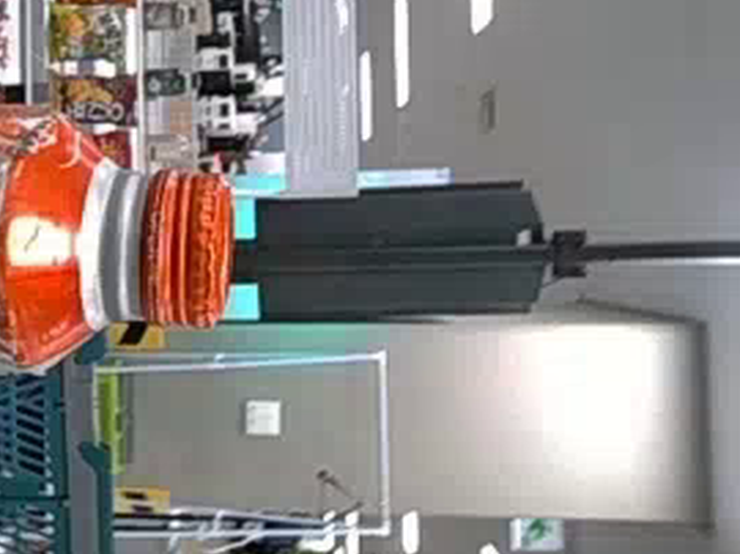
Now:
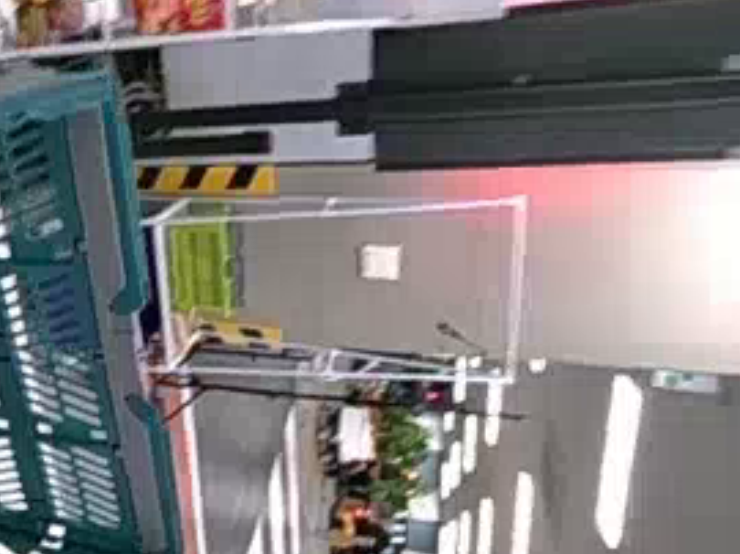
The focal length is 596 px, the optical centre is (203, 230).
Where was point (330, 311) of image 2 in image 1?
[216, 469]
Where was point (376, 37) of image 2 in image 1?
[259, 206]
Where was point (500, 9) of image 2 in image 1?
[355, 189]
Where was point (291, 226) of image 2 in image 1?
[179, 381]
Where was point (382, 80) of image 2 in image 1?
[266, 238]
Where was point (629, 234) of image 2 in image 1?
[471, 387]
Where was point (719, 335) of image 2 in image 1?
[553, 480]
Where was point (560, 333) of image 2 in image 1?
[426, 484]
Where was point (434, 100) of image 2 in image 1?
[308, 255]
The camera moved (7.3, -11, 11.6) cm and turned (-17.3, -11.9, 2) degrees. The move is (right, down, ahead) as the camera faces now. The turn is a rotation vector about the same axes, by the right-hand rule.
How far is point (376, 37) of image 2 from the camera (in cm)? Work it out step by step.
Same point in image 1: (259, 206)
Lens distortion: small
Without the rotation = (259, 206) rotated by (17.3, 11.9, -2) degrees = (393, 7)
Disparity in y = 7 - 37 = -30 px
Pixels from centre = 7 - 230 = -223 px
Depth = (focal length * move down - pixels from centre * move ahead) / disparity = (596 * (-11) - (-223) * 11.6) / (-30) = (-6556 - (-2586.8)) / (-30) = -3969.2 / (-30) = 132.3 cm
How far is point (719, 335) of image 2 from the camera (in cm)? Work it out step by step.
Same point in image 1: (553, 480)
Lens distortion: too large to triangulate
Estimated depth ≈ 186.1 cm
